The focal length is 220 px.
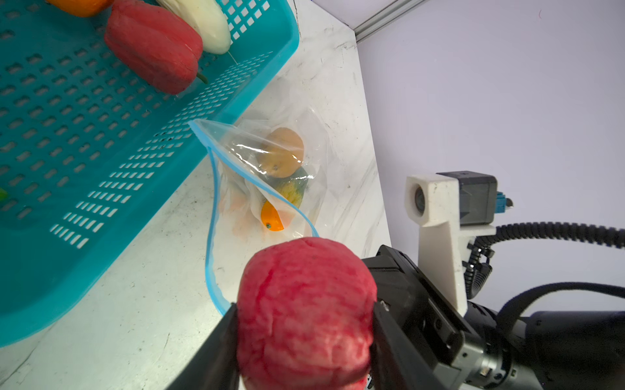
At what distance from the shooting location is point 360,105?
0.63m

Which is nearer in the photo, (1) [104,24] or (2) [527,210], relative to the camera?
(1) [104,24]

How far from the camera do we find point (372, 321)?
84mm

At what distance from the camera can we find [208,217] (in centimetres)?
27.5

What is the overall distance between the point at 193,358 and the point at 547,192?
0.76m

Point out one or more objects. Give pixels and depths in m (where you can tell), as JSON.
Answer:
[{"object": "zipper", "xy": [215, 216]}, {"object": "teal basket", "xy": [101, 208], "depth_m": 0.154}, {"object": "white cabbage", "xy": [199, 20], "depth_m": 0.245}, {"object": "tabletop", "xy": [135, 320], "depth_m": 0.212}, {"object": "yellow-orange mango", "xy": [282, 156]}]

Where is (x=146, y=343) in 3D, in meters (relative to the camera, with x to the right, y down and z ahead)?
(-0.158, 0.141, 0.217)

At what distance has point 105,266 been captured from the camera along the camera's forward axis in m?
0.12

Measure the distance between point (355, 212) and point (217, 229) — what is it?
1.177 feet

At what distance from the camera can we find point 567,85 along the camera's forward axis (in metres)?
0.47

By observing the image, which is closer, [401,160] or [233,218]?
[233,218]

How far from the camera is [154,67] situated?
0.20 meters

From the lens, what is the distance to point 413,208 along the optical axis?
163mm

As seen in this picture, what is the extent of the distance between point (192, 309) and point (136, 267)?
75mm

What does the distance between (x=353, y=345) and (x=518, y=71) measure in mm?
713

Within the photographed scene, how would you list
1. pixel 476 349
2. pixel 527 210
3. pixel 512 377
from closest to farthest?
1. pixel 476 349
2. pixel 512 377
3. pixel 527 210

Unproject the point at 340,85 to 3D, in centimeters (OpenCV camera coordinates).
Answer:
(8.4, -25.3, 55.7)

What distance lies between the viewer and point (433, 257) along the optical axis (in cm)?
16.2
